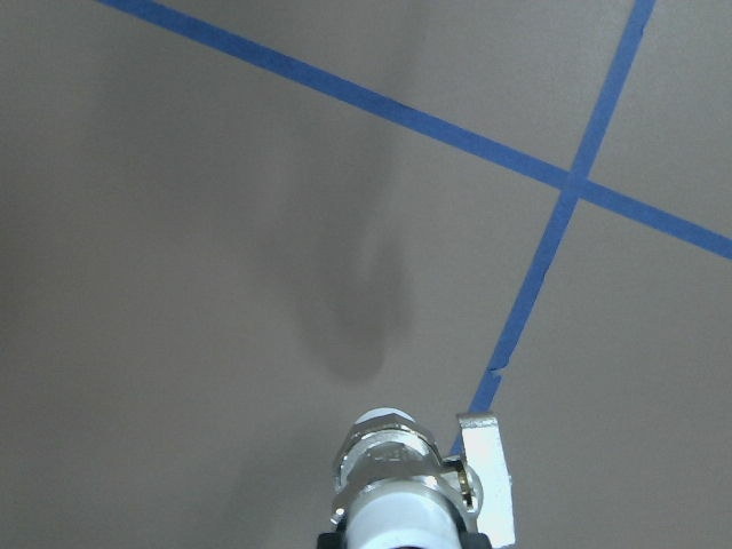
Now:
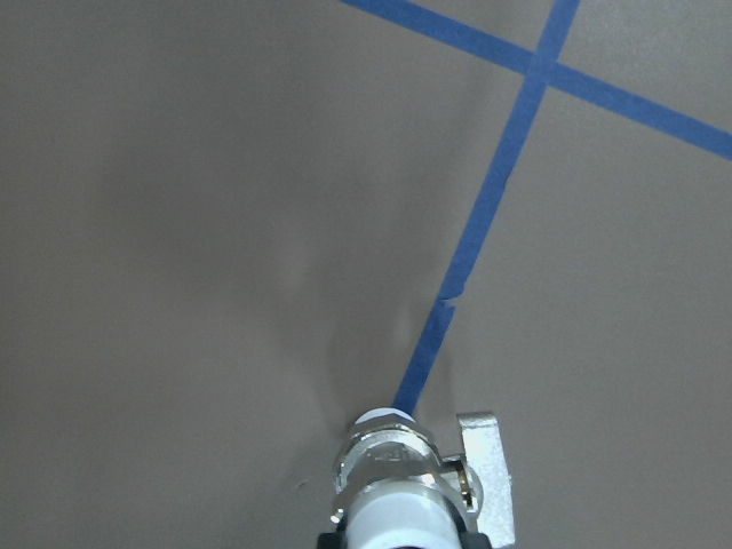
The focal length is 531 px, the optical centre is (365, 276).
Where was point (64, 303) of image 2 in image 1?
[177, 373]
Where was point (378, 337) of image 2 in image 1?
[437, 401]
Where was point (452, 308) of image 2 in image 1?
[499, 377]
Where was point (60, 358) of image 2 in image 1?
[171, 418]
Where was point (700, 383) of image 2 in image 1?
[699, 438]
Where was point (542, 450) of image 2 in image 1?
[570, 493]
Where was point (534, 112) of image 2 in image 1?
[568, 219]
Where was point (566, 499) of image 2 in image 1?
[589, 533]
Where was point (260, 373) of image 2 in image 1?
[339, 430]
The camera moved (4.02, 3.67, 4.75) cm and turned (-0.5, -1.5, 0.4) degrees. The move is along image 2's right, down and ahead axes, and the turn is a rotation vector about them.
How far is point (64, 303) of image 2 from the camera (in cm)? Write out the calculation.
In image 1: (177, 373)
Lens distortion: small
Corrected for the turn = (177, 373) rotated by (0.5, 1.5, -0.4) degrees = (193, 369)
Parallax in x = 193 − 64 = 129 px
Pixels from centre = 193 − 365 = -172 px
Depth = (focal length × move right − pixels from centre × move ahead) / parallax = (531 × 4.02 − (-172) × 4.75) / 129 = (2134.62 − (-817)) / 129 = 2951.62 / 129 = 22.9 cm
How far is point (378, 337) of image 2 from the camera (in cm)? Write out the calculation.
In image 1: (437, 401)
Lens distortion: small
Corrected for the turn = (437, 401) rotated by (0.5, 1.5, -0.4) degrees = (452, 396)
Parallax in x = 452 − 378 = 74 px
Pixels from centre = 452 − 365 = 87 px
Depth = (focal length × move right − pixels from centre × move ahead) / parallax = (531 × 4.02 − 87 × 4.75) / 74 = (2134.62 − 413.25) / 74 = 1721.37 / 74 = 23.3 cm
